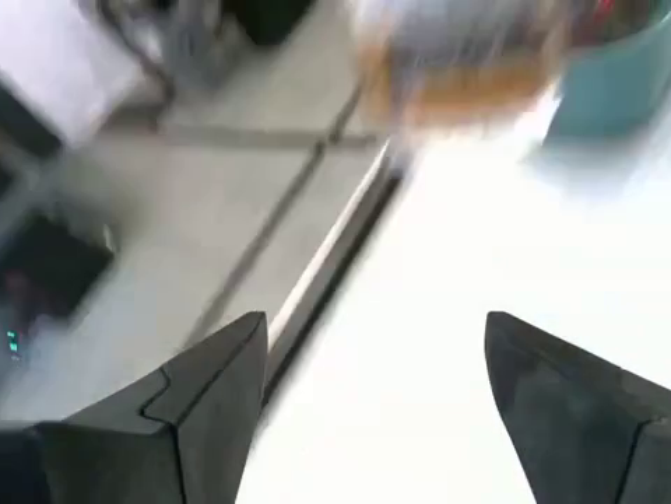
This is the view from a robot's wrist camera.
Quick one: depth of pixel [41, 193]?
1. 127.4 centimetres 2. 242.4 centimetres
2. 242.4 centimetres
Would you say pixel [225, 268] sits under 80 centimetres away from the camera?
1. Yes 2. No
2. No
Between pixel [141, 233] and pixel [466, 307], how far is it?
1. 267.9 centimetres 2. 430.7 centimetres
1. 267.9 centimetres
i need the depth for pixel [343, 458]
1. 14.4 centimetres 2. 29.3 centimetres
2. 29.3 centimetres
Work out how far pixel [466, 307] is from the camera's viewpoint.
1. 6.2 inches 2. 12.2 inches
2. 12.2 inches
